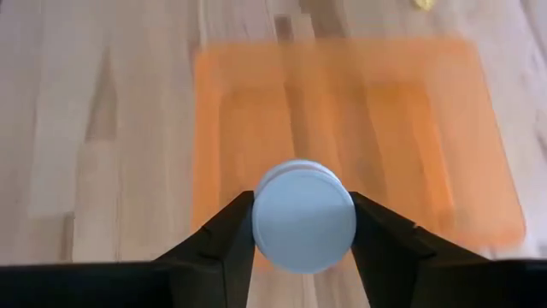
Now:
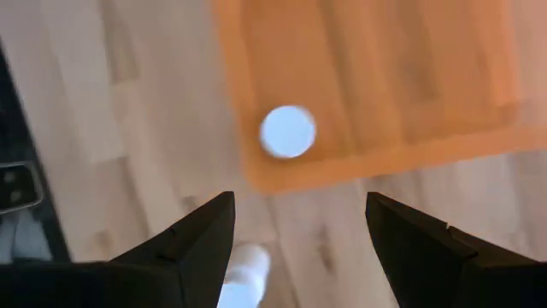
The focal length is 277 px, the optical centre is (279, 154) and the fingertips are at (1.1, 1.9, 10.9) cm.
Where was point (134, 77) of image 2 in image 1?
[109, 139]
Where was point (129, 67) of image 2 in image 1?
[107, 129]
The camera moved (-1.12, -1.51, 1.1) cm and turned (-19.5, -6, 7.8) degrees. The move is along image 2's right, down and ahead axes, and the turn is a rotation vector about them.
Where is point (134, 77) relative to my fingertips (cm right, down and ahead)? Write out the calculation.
In image 1: (109, 139)
Lens distortion: small, but there's too little parallax to triangulate reliably
Depth ≈ 27.9 cm
Right of the camera ≈ -14.7 cm
Down from the camera ≈ -7.9 cm
From the fingertips = (right, down, depth) - fingertips = (-14.7, -7.9, 27.9) - (1.1, 1.9, 10.9) = (-15.8, -9.8, 17.0) cm
Would closing now pinch that exact spot? no
